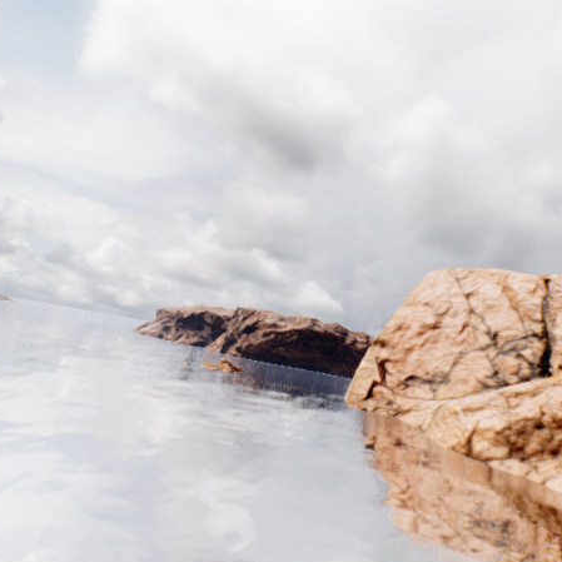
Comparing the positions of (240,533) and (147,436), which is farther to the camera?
(147,436)

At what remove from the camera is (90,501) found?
60.3ft

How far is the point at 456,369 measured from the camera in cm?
6378

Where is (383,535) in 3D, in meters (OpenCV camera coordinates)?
(4.99, 12.15, 19.55)

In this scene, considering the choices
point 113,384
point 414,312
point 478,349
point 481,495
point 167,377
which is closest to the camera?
point 481,495

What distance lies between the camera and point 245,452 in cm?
2911

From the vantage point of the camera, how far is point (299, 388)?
7205 cm

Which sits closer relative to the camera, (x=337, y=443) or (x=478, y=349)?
(x=337, y=443)

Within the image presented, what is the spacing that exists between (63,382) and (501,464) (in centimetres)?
4351

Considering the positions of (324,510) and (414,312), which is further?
(414,312)

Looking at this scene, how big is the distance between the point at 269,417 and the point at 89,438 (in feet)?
65.4

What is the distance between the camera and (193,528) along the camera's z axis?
17.4m

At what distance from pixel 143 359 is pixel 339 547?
206ft

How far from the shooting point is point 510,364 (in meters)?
60.3

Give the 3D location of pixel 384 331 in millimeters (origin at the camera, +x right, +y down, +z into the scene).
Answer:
(19383, 9250, 73383)

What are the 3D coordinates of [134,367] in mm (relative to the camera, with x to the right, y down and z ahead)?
(-21831, 12987, 62558)

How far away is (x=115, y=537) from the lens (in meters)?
15.9

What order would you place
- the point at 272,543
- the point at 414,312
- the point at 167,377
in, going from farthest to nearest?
the point at 414,312
the point at 167,377
the point at 272,543

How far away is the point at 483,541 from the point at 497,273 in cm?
5946

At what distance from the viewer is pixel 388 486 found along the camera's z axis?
26.9m

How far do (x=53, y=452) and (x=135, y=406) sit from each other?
14.3 m

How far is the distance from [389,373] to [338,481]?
45042 millimetres

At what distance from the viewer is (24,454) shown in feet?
72.9
